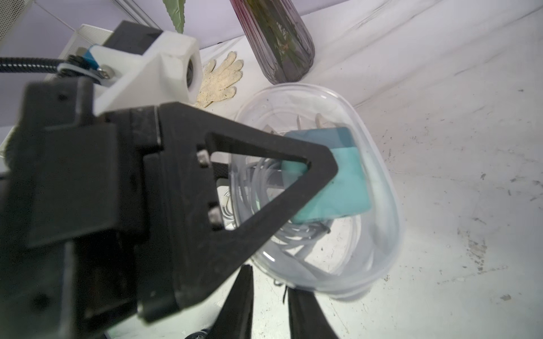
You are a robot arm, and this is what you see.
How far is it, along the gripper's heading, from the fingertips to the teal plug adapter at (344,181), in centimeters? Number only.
2.2

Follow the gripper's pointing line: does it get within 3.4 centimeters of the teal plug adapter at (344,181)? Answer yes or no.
No.

